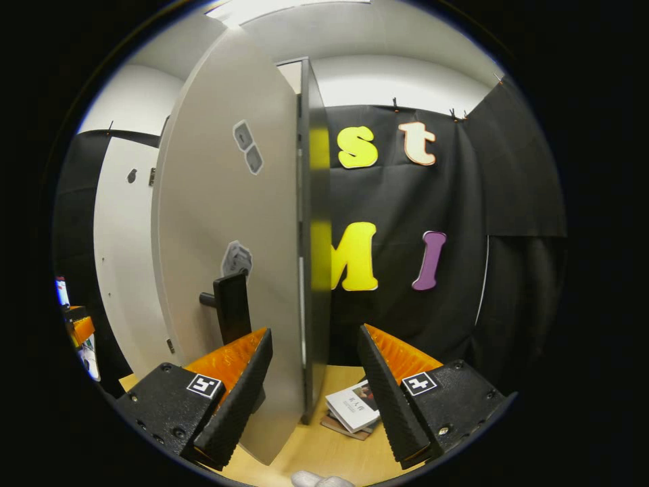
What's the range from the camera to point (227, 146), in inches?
approximately 5.9 in

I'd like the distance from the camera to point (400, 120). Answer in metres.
approximately 0.758 m

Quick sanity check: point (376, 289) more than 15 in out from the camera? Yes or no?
yes

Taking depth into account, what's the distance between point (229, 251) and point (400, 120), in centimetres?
approximately 103.7 cm

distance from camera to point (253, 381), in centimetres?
approximately 8.3 cm

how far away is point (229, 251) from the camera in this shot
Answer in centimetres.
approximately 16.2 cm

